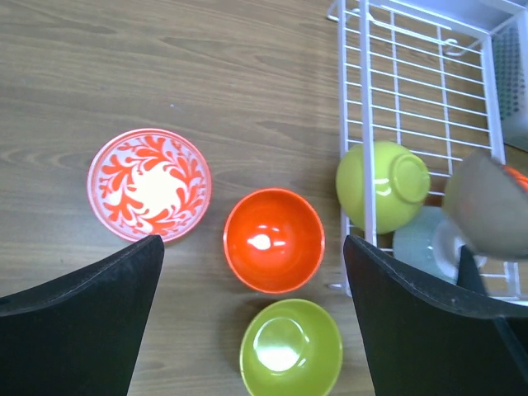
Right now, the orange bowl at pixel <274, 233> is 22.5 cm from the gripper tips.
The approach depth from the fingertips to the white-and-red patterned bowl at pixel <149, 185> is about 15.9 cm.
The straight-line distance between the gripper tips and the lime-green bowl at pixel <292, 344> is 27.3 cm.
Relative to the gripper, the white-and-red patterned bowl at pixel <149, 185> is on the left.
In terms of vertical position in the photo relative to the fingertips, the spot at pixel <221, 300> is further down.
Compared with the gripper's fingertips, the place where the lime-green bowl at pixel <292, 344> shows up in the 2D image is lower.
